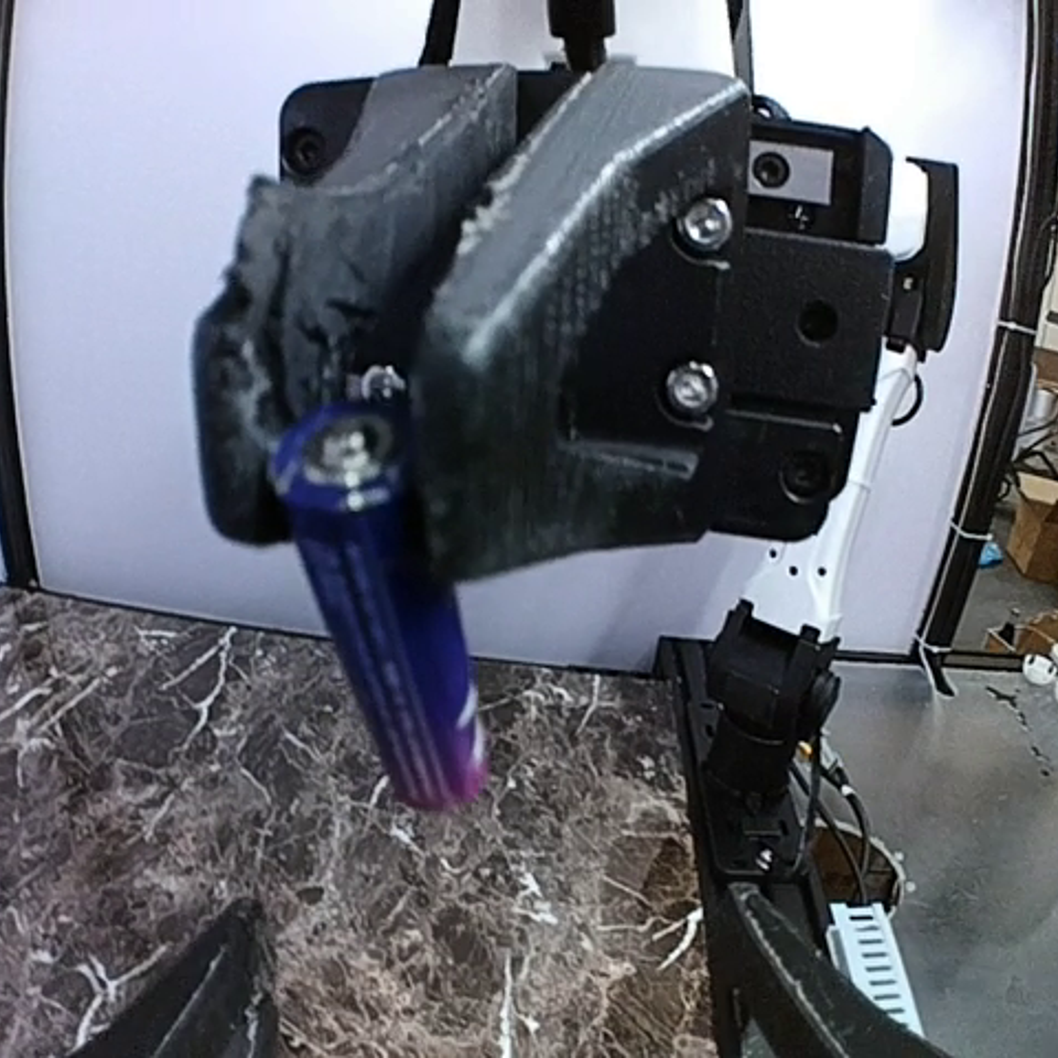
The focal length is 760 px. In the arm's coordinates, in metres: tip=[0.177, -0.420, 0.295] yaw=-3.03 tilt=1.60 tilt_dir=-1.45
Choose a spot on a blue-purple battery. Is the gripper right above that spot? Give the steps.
Blue-purple battery: at (342, 463)
Going straight down, the gripper lands at: (496, 933)
Gap right in the picture ≈ -0.015 m
Gap up in the picture ≈ -0.024 m, after correcting for the viewing angle (in raw pixels, the point is above the landing spot)
Picture right, in the arm's axes = (cos(yaw), sin(yaw)) = (cos(-3.03), sin(-3.03)) = (-0.994, -0.111)
Picture up, in the arm's axes = (-sin(yaw), cos(yaw)) = (0.111, -0.994)
Move = gap right × picture right + gap up × picture up = -0.015 × (-0.994, -0.111) + (-0.024) × (0.111, -0.994) = (0.012, 0.026) m
New position = tip + move = (0.177, -0.420) + (0.012, 0.026) = (0.189, -0.394) m
Distance to move = √(0.012² + 0.026²) = 0.029 m
Lined up (within 0.02 m)? 0.029 ≥ 0.02, so no
